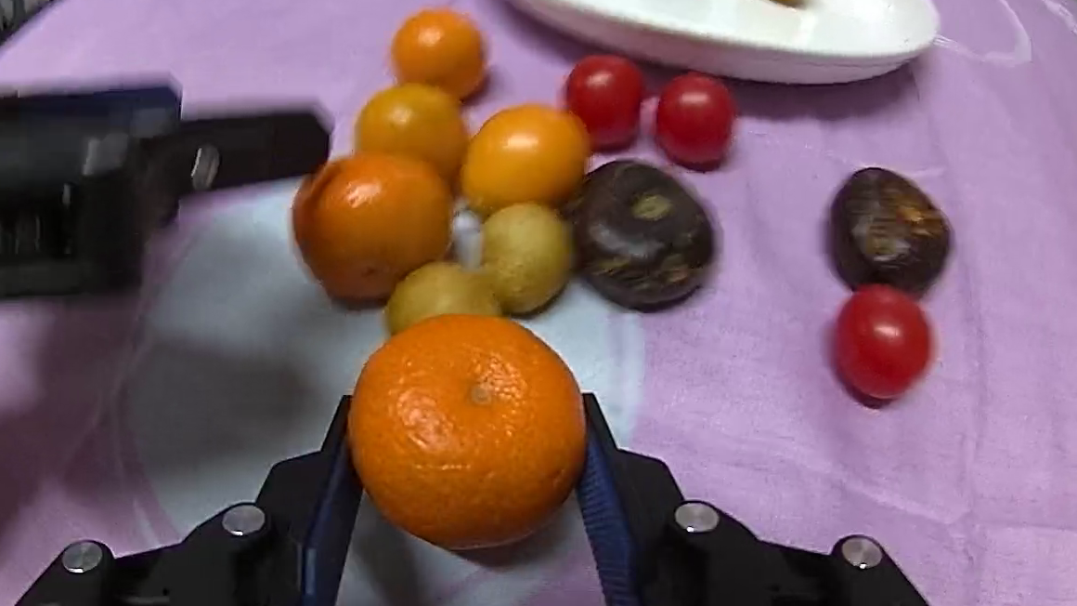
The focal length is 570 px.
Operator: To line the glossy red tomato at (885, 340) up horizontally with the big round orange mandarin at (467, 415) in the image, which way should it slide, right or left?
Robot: left
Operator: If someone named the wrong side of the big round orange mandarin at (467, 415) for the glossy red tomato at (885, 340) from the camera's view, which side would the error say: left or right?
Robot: left
